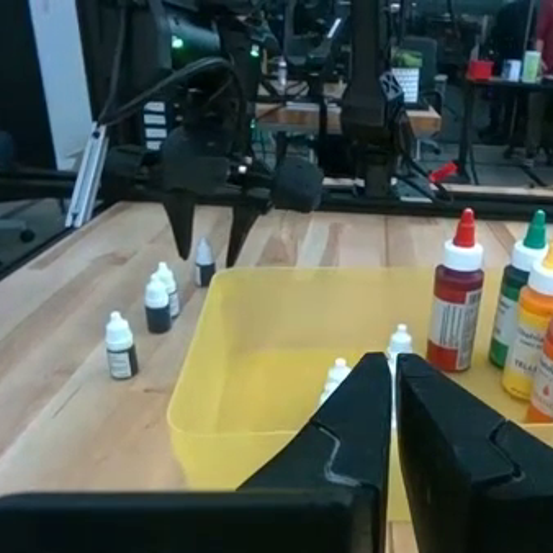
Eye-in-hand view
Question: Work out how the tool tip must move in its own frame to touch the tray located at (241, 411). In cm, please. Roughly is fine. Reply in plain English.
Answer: 8 centimetres to the left, 14 centimetres down and 20 centimetres forward, relative to the hand.

